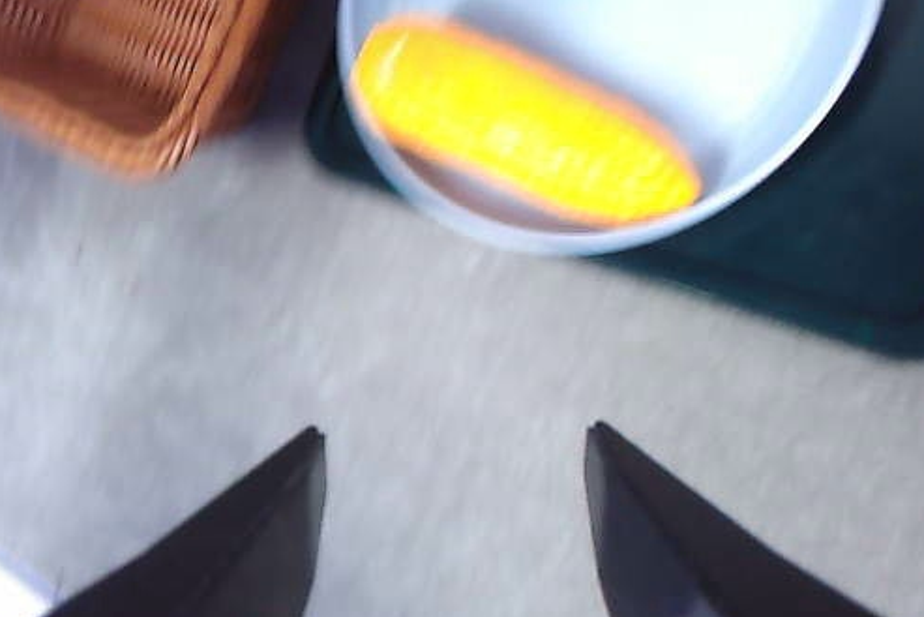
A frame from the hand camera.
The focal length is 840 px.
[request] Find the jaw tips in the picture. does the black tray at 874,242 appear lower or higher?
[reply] Higher.
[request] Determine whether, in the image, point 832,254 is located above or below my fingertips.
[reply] Above.
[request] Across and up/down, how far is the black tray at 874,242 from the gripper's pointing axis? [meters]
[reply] right by 0.135, then down by 0.025
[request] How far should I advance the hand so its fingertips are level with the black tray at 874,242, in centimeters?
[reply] 15.2
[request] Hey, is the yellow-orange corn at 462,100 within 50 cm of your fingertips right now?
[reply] Yes.
